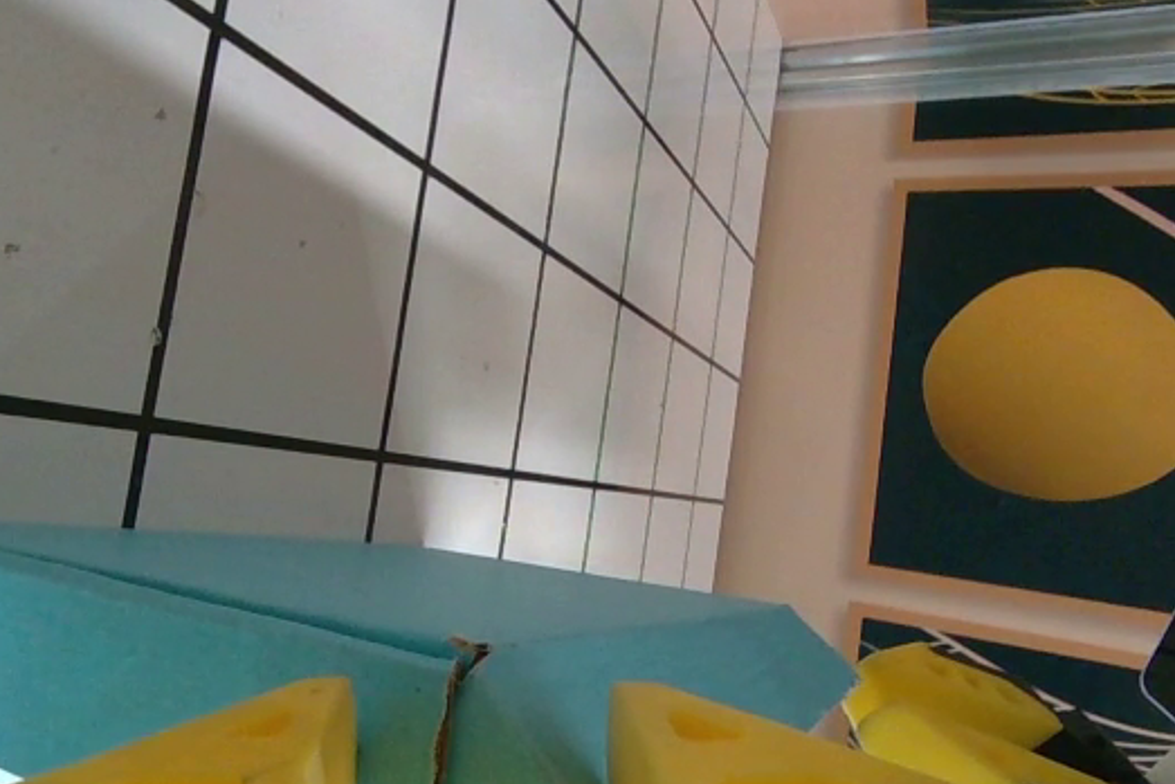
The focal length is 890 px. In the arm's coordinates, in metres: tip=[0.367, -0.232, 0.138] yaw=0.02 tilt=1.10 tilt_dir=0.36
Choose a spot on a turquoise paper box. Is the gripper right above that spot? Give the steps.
Turquoise paper box: at (39, 648)
Where the gripper would land: (436, 709)
Offset right in the image ≈ -0.002 m
Offset up in the image ≈ -0.006 m, after correcting for the viewing angle (in raw pixels, the point is above the landing spot)
Image right, in the arm's axes = (cos(yaw), sin(yaw)) = (cos(0.02), sin(0.02)) = (1.000, 0.020)
Image up, in the arm's axes = (-sin(yaw), cos(yaw)) = (-0.020, 1.000)
Move = offset right × image right + offset up × image up = -0.002 × (1.000, 0.020) + (-0.006) × (-0.020, 1.000) = (-0.002, -0.006) m
New position = tip + move = (0.367, -0.232) + (-0.002, -0.006) = (0.365, -0.238) m
Distance to move = √((-0.002)² + (-0.006)²) = 0.006 m
Lined up (within 0.02 m)? 0.006 < 0.02, so yes
